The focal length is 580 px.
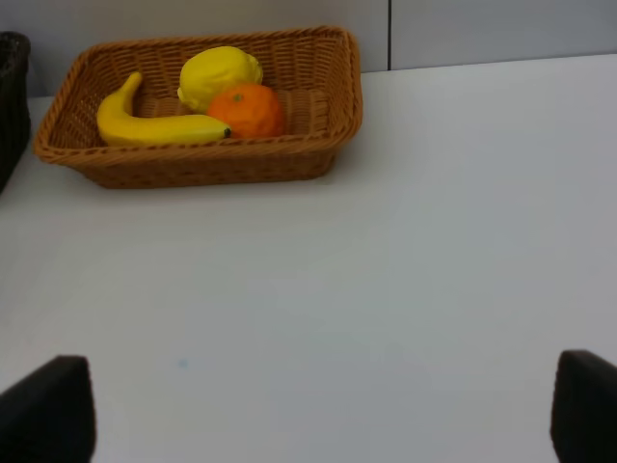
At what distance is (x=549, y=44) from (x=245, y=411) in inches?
20.09

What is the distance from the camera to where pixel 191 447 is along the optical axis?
39.3cm

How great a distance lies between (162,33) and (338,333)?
40.2cm

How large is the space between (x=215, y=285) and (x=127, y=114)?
8.38 inches

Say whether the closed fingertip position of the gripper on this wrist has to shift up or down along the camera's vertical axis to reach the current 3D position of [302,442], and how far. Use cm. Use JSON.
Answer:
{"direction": "down", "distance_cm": 10.7}

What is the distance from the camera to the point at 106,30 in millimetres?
641

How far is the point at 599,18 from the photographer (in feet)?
2.029

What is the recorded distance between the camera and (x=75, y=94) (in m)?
0.593

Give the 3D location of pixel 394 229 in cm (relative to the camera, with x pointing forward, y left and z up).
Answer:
(50.9, -7.6, 0.5)

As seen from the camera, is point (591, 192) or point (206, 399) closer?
point (206, 399)

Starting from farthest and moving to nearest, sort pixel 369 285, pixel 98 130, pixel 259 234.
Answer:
pixel 98 130 > pixel 259 234 > pixel 369 285

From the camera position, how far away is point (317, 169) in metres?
0.546

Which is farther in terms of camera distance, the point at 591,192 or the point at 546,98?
the point at 546,98

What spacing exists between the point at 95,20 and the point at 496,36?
0.433 m

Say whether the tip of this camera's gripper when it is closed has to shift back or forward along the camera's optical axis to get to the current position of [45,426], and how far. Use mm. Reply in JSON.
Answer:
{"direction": "back", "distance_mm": 20}

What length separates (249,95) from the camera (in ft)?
1.776

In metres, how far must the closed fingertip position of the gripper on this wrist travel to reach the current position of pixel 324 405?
0.297

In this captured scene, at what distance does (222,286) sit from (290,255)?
0.211ft

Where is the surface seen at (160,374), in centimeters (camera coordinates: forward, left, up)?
(43.4, 10.9, -10.4)

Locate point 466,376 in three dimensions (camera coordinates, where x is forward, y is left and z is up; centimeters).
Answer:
(40.7, -11.0, -9.9)

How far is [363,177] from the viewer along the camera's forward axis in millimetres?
558

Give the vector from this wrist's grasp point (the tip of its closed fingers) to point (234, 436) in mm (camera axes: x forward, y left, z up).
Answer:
(276, 54, -106)

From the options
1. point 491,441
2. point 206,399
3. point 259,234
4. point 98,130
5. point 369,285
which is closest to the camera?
point 491,441

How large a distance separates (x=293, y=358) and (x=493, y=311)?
15.4 centimetres

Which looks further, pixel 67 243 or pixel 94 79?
pixel 94 79

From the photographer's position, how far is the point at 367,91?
654mm

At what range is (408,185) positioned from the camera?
543mm
